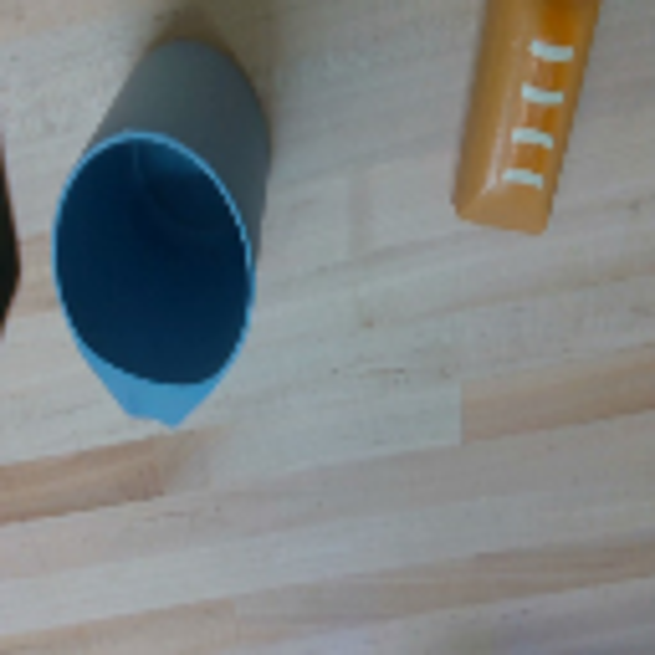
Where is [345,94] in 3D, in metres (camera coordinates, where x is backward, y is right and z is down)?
(-0.327, 0.009, -0.089)

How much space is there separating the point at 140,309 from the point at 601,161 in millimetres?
245

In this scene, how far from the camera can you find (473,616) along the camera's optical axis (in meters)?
0.46

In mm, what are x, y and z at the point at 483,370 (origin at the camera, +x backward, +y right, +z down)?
(-387, 95, 21)

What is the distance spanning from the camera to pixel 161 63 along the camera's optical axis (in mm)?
292

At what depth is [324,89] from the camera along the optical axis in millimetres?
326

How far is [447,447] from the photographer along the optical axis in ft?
1.33

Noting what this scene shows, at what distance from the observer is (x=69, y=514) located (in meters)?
0.42

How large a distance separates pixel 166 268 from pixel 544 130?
19.9cm

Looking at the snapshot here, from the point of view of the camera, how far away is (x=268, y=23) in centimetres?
31.4

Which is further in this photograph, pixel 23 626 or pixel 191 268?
pixel 23 626

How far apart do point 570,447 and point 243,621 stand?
0.807 ft

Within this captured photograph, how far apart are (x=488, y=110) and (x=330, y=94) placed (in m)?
0.08

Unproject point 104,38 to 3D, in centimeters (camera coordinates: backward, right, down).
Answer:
(-31.6, -11.1, -10.7)

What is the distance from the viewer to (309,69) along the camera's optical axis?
0.32 metres

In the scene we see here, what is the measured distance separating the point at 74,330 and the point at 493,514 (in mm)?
289

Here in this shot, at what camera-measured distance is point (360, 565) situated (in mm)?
443

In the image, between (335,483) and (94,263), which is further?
(335,483)

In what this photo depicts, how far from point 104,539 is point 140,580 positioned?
0.114 ft

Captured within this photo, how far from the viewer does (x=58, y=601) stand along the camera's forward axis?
0.45 m

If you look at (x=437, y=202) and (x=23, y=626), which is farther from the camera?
(x=23, y=626)
